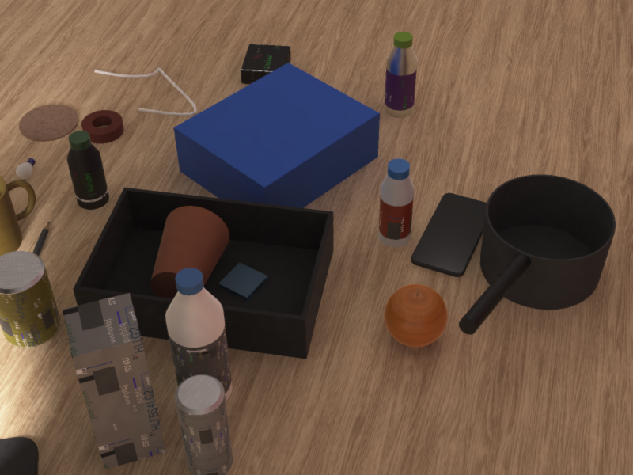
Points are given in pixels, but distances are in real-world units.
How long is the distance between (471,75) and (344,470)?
0.829 meters

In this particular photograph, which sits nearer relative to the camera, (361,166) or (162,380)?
(162,380)

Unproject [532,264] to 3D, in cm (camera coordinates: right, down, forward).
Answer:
(27.7, 3.4, 122.3)

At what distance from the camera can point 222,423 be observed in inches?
40.77

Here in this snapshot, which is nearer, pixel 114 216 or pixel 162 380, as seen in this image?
pixel 162 380

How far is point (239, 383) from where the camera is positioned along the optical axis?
3.916 ft

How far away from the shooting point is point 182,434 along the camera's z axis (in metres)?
1.049

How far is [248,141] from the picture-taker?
4.613 ft

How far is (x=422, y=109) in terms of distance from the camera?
1603 millimetres

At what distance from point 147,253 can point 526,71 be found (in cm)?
75.7

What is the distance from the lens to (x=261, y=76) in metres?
1.647

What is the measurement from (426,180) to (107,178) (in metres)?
0.494

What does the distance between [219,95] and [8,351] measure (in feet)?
1.992

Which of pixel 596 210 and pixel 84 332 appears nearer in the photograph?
pixel 84 332

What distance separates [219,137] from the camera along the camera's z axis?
1414mm

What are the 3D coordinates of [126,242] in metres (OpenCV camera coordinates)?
(-0.273, 0.007, 1.370)

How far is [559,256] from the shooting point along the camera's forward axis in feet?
4.408
